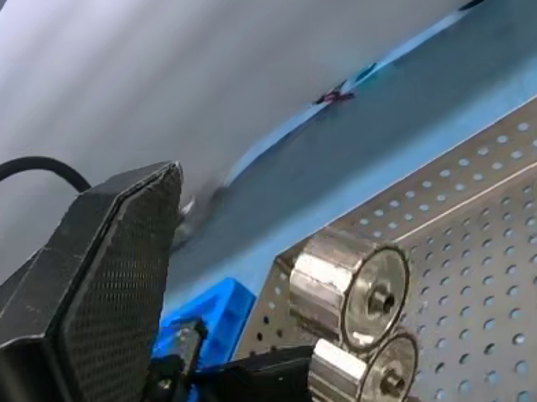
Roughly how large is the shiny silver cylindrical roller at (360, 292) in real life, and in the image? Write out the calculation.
Actual span: about 3.7 cm
Endpoints: (295, 265), (401, 310)
Span in pixels = sqrt((401 - 295)^2 + (310 - 265)^2) = 115 px
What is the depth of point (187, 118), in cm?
88.8
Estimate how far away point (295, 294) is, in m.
0.171
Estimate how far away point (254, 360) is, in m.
0.224
